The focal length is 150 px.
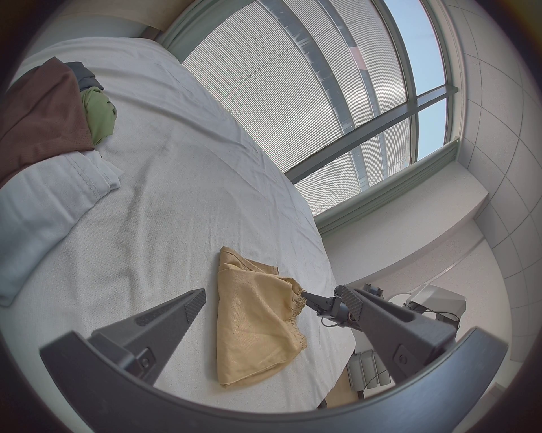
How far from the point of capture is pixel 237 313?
200mm

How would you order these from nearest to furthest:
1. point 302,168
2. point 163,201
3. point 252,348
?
point 252,348 → point 163,201 → point 302,168

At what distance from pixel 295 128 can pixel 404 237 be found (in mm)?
1871

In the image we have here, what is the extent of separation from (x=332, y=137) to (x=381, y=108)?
620 millimetres

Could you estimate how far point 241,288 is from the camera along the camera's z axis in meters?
0.23

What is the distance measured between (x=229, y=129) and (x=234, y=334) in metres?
0.80

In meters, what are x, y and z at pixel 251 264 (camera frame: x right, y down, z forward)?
(-0.041, 0.103, 0.308)

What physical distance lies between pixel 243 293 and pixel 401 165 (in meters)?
2.26

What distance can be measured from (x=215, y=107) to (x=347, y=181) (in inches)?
59.12

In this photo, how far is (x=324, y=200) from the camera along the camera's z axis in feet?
5.68

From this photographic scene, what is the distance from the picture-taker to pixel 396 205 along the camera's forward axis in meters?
1.67

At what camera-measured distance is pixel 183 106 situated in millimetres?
394

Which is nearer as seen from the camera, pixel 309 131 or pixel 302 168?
pixel 309 131

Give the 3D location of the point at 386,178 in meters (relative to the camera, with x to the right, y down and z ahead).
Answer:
(1.497, -0.511, 1.561)

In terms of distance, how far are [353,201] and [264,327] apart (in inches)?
72.15

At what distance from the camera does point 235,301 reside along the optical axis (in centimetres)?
20.9

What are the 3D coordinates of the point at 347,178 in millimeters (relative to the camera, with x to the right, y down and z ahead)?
(859, -444, 1508)

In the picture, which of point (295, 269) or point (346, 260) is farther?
point (346, 260)

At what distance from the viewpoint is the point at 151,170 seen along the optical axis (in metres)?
0.22

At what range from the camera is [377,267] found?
1.57 metres

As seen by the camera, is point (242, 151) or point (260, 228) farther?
point (242, 151)

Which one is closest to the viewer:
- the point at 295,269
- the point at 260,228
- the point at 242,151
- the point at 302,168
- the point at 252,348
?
the point at 252,348

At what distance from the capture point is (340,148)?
1229mm
